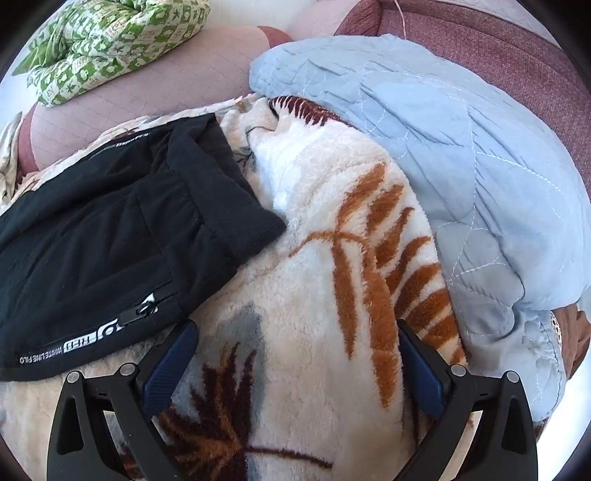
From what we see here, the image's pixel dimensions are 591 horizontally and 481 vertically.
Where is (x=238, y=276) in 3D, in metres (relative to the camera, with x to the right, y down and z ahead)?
(-0.026, 0.011, 0.108)

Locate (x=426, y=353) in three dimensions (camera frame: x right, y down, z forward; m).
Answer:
(0.050, 0.036, 0.067)

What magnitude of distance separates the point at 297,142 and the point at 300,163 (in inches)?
0.92

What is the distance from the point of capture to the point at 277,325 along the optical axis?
0.08 meters

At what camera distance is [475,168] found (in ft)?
0.25

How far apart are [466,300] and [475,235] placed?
0.03 m

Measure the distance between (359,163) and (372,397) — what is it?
90 mm

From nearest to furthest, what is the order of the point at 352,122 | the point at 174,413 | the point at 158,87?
the point at 174,413 → the point at 352,122 → the point at 158,87

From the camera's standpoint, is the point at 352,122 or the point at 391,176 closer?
the point at 391,176

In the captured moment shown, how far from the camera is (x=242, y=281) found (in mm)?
106

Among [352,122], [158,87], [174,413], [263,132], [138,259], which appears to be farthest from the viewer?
[158,87]

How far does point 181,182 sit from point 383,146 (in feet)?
0.45

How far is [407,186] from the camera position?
9.3cm

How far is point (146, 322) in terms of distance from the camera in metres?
0.09

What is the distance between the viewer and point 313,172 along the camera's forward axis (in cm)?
9.1

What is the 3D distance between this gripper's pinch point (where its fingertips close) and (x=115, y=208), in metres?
0.15

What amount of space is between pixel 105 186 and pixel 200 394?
0.20 metres

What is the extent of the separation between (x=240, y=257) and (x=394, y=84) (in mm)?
144

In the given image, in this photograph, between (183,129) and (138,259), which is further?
(183,129)

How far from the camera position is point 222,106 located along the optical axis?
0.29 meters

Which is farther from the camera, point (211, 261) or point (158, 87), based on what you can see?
point (158, 87)

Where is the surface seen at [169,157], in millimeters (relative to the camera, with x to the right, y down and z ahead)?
(-103, -81, 158)

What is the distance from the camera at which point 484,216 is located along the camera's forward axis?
0.241ft

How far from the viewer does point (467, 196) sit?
79 mm

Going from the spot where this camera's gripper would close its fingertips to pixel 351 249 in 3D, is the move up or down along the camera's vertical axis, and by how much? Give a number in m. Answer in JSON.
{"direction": "up", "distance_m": 0.038}

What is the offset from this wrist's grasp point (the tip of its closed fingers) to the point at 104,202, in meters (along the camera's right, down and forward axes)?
(-0.160, -0.081, 0.011)

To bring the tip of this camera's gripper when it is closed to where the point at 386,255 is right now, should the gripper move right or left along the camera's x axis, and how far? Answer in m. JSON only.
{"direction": "right", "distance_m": 0.035}
